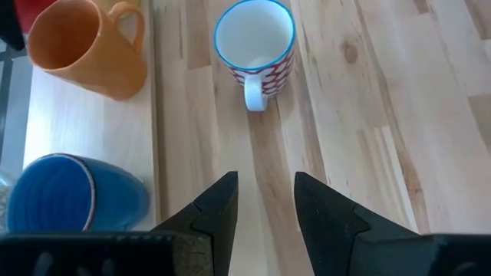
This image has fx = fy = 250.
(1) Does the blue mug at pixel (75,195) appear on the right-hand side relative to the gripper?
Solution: No.
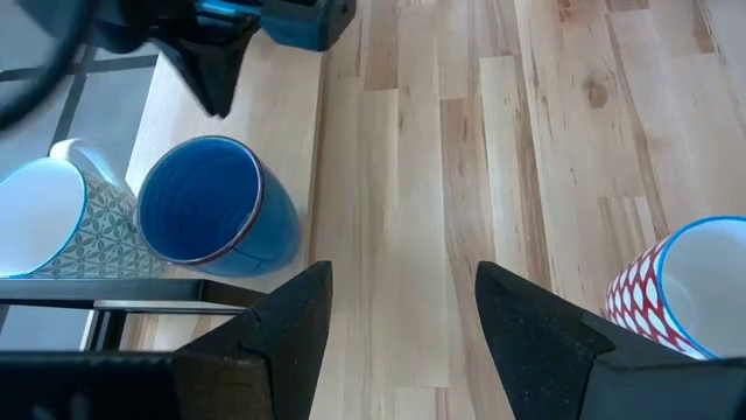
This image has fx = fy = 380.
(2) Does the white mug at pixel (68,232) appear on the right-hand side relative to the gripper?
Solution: No.
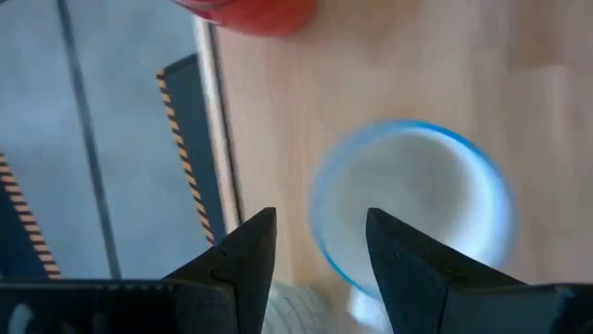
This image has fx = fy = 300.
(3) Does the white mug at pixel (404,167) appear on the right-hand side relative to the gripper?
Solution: Yes.
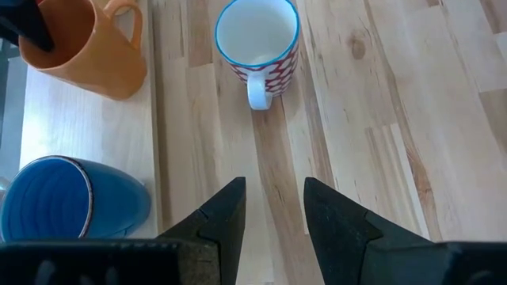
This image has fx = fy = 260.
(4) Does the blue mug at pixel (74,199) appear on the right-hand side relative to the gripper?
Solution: No.
